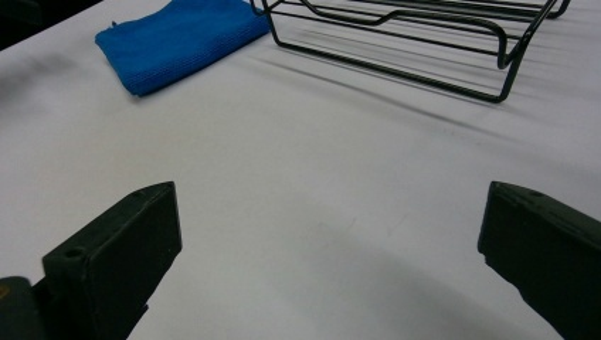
Point (594, 210) is how far from the camera?
Around 13.6 cm.

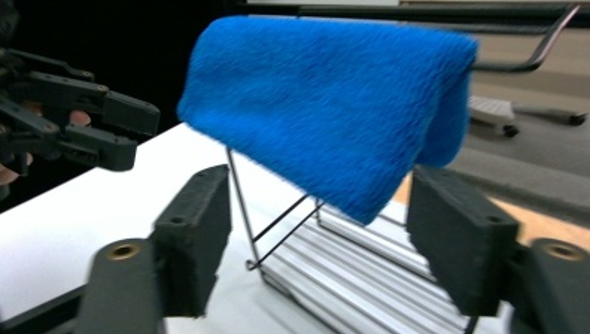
Point (274, 290) is how far from the camera?
Around 35.5 cm.

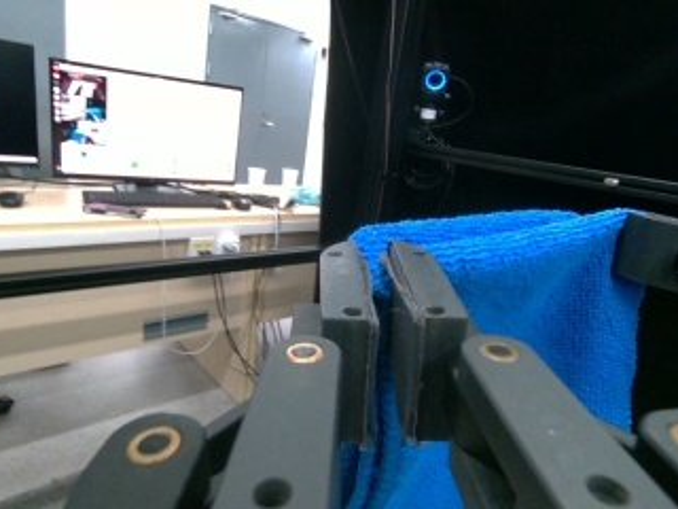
The blue towel near (530, 287) is how far from the camera?
Around 16.4 cm.

